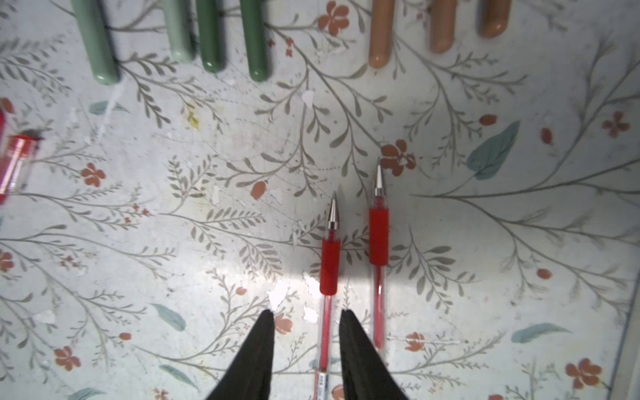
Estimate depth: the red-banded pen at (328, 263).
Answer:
12.6cm
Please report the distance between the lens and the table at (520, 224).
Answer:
12.5cm
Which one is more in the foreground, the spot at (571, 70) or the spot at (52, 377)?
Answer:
the spot at (571, 70)
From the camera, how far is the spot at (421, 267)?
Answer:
13.2cm
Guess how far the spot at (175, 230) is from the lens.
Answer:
13.8cm
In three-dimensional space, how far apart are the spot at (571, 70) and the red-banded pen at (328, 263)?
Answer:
15.5cm
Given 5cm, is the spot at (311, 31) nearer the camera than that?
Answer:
no
